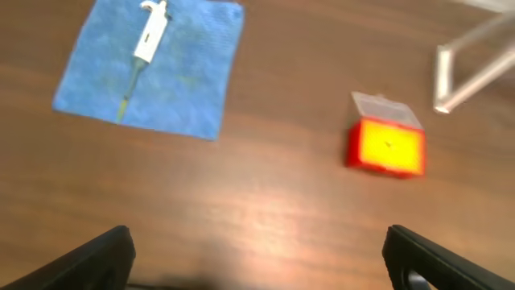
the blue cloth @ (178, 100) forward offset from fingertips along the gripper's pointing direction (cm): 39.0
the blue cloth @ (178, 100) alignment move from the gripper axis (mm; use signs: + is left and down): [162, 67]
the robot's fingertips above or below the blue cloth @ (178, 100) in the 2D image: below
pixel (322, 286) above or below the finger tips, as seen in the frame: below
